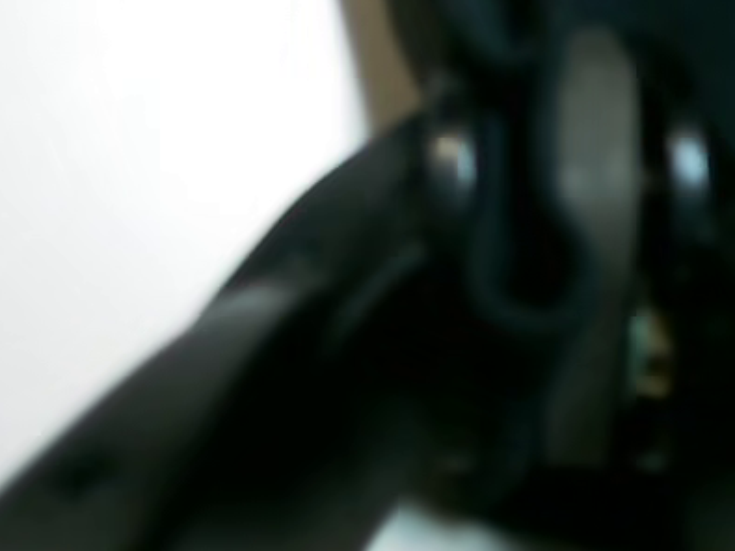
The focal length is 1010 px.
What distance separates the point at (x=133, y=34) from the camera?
I'd say 4.8 in.
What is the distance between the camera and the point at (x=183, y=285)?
About 4.7 in.
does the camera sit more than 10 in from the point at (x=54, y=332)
No.
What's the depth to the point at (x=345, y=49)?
4.9 in or so.
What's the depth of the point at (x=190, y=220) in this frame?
The point at (x=190, y=220) sits about 4.8 in away.
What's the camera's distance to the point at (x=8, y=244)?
Maybe 4.7 in.
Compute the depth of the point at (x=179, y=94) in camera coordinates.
4.8 in.
